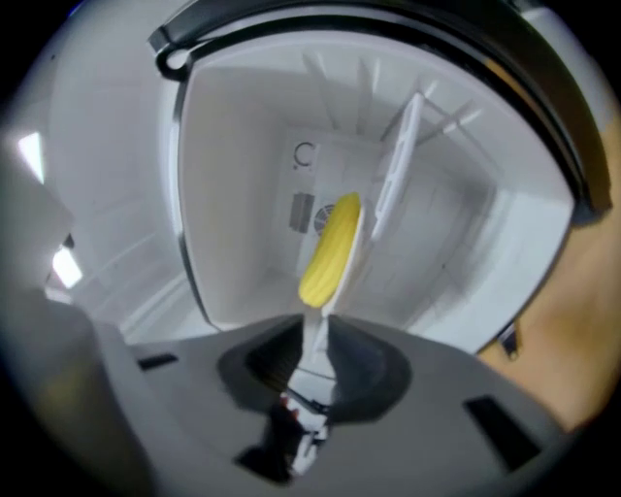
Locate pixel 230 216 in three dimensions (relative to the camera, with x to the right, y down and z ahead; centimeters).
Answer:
(-12.1, -4.1, 19.7)

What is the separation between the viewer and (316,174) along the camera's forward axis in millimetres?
276

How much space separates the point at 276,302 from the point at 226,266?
0.450 ft

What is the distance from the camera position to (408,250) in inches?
11.13

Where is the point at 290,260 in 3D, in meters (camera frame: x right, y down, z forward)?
(-0.057, 0.041, 0.375)

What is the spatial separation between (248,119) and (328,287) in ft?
0.78

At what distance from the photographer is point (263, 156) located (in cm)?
21.6

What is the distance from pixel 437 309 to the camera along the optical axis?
0.719 ft

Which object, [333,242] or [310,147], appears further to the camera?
[310,147]

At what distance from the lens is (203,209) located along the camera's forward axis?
14.6 centimetres

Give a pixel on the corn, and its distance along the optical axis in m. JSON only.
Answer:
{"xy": [330, 251], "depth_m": 0.159}

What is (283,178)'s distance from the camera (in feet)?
0.96

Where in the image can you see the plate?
(358, 254)

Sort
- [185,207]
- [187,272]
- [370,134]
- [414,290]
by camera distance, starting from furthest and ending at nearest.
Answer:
[414,290] → [370,134] → [187,272] → [185,207]

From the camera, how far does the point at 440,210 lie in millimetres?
233

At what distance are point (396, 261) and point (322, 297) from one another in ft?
0.73

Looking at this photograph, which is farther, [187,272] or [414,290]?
[414,290]

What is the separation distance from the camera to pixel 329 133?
236 millimetres
